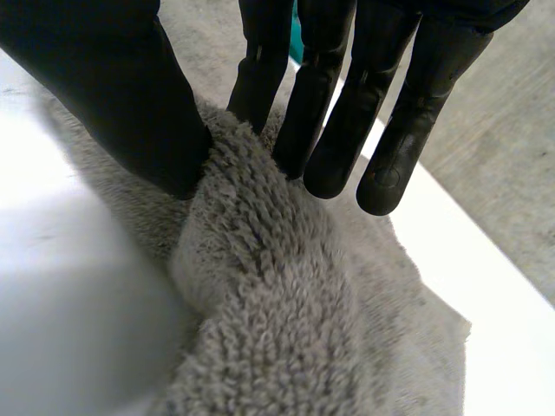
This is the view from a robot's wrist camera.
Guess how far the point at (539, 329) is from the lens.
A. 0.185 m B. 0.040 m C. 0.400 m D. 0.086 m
C
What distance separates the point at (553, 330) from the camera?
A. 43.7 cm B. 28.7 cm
A
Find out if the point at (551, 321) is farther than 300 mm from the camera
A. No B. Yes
B
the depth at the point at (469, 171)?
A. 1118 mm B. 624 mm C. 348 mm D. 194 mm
B
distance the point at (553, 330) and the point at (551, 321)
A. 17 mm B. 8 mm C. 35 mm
C
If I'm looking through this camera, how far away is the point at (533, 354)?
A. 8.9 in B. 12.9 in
B
